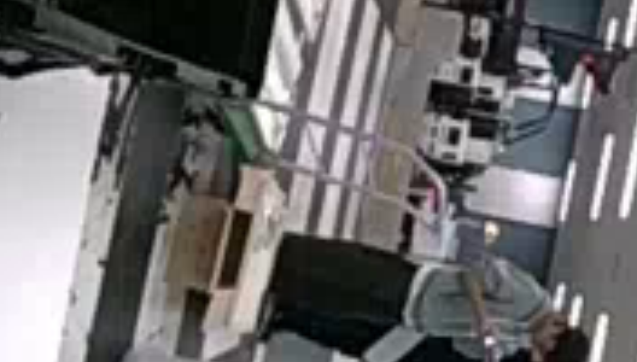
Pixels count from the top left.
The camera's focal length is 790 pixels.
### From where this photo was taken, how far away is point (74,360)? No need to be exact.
About 2.4 m.

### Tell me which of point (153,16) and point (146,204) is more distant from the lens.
Point (146,204).

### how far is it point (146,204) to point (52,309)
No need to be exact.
About 2.0 m.

